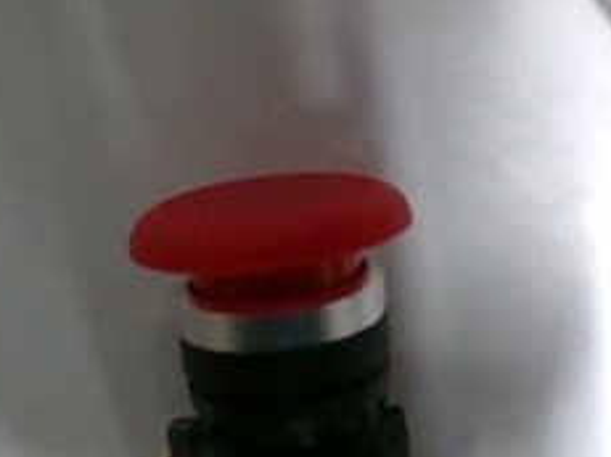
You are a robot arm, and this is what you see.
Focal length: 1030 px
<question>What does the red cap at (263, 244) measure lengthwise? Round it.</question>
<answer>4 cm.</answer>
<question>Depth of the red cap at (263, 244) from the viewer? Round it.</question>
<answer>13 cm.</answer>
